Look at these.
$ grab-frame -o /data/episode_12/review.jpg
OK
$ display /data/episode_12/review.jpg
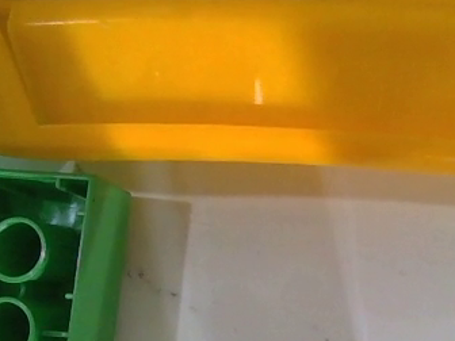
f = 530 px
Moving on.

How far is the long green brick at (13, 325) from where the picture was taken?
112 mm
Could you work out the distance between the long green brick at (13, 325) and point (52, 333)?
11 mm
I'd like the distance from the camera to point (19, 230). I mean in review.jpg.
113 mm
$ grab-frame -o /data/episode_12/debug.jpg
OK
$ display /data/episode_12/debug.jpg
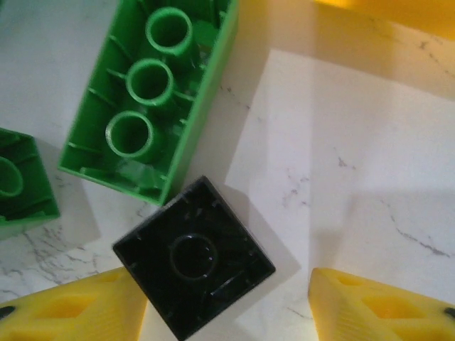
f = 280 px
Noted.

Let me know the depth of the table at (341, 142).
97 mm
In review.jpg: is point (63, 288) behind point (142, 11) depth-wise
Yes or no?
yes
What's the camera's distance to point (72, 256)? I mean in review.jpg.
117 mm
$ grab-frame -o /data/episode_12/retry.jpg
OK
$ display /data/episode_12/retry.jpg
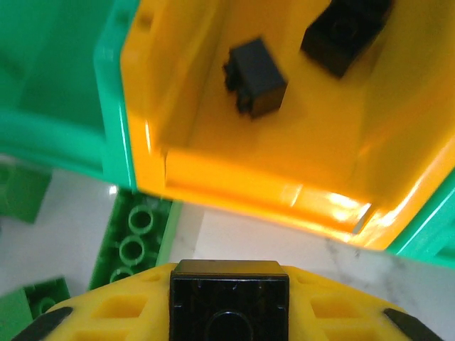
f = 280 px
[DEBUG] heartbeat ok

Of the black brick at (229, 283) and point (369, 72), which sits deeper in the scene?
point (369, 72)
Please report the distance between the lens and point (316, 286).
75 mm
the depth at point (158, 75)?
111 mm
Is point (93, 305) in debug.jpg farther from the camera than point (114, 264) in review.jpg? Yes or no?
no
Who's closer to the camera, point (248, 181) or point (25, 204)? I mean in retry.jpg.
point (248, 181)
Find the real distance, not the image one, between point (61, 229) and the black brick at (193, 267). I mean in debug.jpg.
54 mm
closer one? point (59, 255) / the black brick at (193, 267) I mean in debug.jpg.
the black brick at (193, 267)
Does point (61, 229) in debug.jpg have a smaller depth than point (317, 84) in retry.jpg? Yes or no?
yes
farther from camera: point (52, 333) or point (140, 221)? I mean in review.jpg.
point (140, 221)
